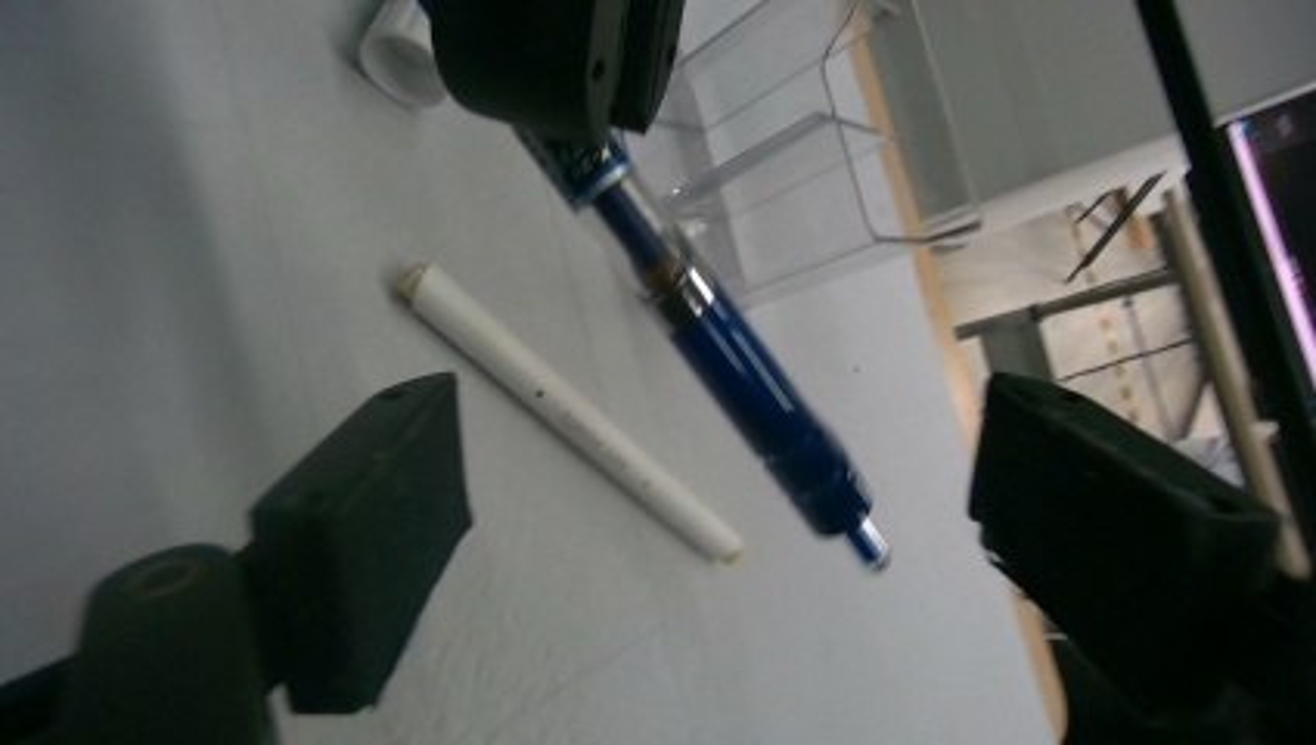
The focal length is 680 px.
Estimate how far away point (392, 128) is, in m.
0.192
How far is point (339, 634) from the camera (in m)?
0.062
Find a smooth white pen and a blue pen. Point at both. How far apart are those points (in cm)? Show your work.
Smooth white pen: pixel (436, 296), depth ≈ 17.9 cm
Blue pen: pixel (591, 172), depth ≈ 9.5 cm
Gap across the image ≈ 5.0 cm
Depth gap = 17.9 − 9.5 = 8.4 cm
Total distance = √(gap across the image² + depth gap²) = √(5.0² + 8.4²) = 9.8 cm
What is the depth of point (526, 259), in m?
0.216
